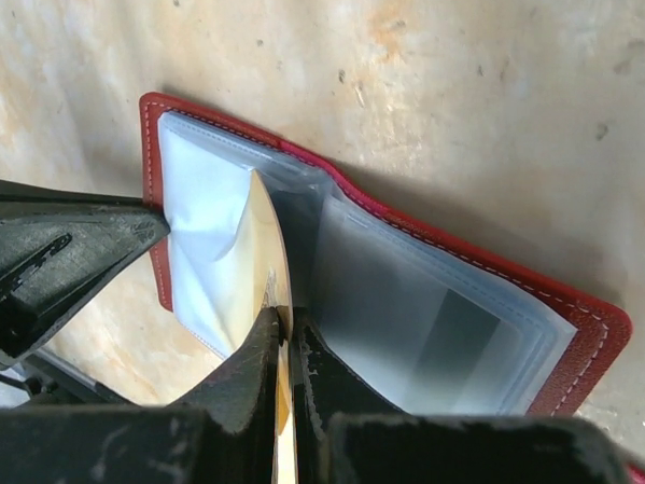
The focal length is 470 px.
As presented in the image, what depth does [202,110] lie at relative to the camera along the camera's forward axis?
0.502 feet

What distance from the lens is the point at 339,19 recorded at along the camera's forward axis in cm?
11.4

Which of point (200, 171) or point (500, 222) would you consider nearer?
point (500, 222)

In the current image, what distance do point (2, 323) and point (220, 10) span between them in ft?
0.463

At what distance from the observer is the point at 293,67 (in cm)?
12.8

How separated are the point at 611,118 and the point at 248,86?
9.5cm

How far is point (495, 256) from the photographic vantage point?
0.114 m

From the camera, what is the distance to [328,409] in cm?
7.1

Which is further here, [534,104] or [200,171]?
[200,171]

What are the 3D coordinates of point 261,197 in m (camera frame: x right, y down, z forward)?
(-0.019, -0.013, 0.140)

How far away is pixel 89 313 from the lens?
305mm

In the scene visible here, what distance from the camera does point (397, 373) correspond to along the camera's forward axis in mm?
132

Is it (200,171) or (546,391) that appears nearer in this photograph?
(546,391)

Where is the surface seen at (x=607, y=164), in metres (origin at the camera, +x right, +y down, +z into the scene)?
(0.056, -0.015, 0.094)

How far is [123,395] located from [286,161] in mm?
273

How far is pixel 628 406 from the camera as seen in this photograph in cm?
11.2

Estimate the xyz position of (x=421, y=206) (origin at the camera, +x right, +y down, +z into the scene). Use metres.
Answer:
(0.026, -0.009, 0.122)

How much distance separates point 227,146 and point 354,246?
0.173 feet

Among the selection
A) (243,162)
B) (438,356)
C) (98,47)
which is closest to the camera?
(438,356)

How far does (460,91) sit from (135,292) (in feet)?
0.675

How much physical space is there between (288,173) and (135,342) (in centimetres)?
19.2

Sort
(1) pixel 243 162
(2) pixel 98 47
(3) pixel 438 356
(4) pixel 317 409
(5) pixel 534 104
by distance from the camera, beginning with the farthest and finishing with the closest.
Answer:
(2) pixel 98 47 → (1) pixel 243 162 → (3) pixel 438 356 → (5) pixel 534 104 → (4) pixel 317 409

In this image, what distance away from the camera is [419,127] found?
11.4cm
